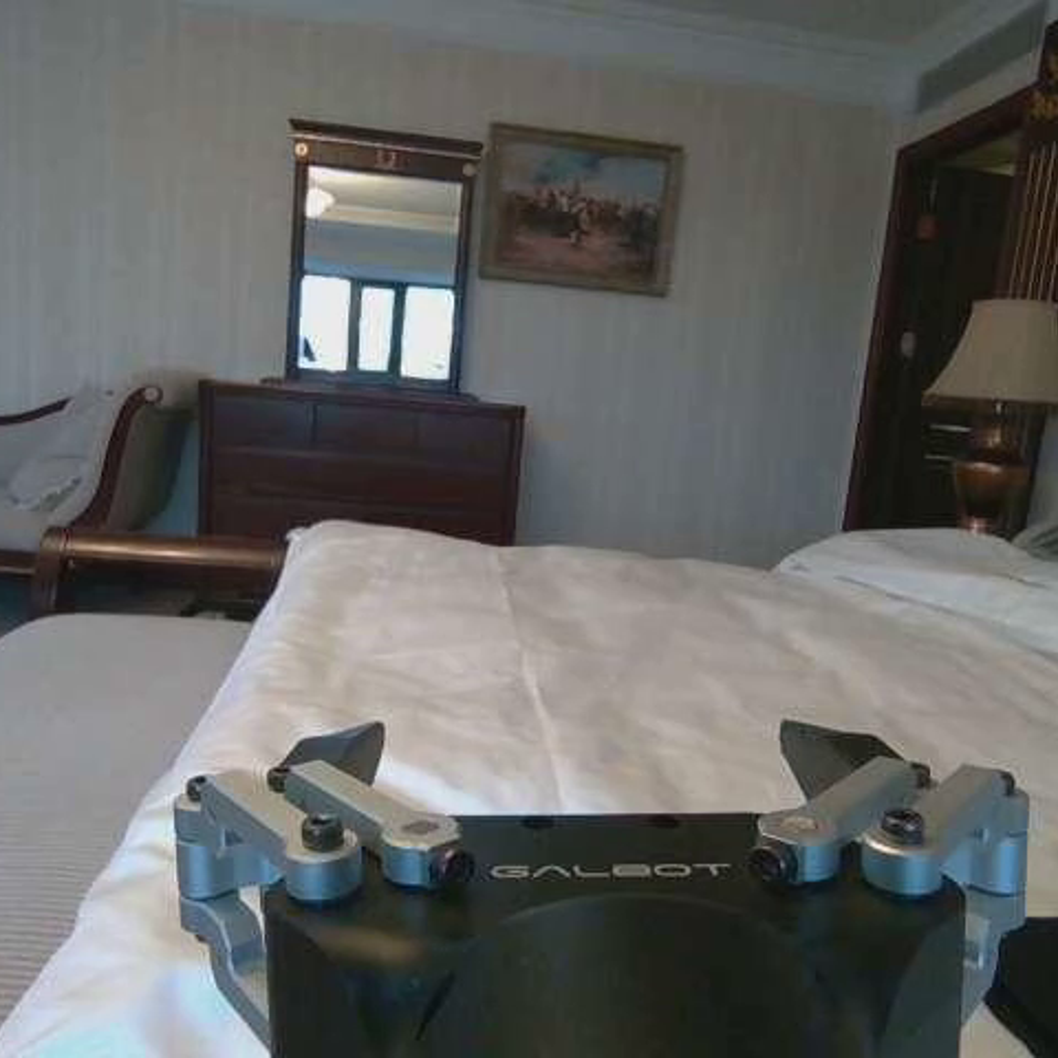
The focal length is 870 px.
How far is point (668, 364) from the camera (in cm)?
372.4
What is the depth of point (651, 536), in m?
3.834
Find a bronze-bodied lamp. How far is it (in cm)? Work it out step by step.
Position in the image: (1006, 373)
Endpoints: (954, 487), (1054, 305)
Apparent span = sqrt((1054 - 954)**2 + (487 - 305)**2) = 208 px
Actual span ~ 57.7 cm
Distance from the camera = focal length * actual span / apparent span = 870 * 57.7 / 208 = 241.3 cm
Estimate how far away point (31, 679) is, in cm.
123.8
